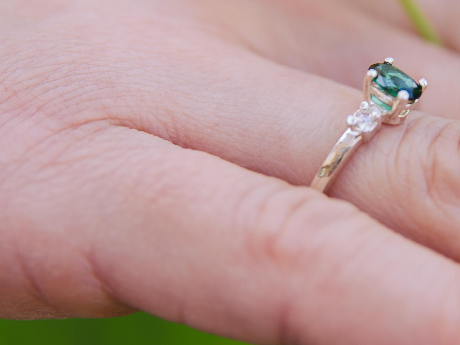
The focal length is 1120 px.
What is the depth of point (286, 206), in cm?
11.7
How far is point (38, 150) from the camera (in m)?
0.124
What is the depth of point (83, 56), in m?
0.135
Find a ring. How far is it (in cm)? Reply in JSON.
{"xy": [373, 114], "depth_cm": 12.8}
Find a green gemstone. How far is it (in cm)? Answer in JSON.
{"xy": [395, 81], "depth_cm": 12.7}
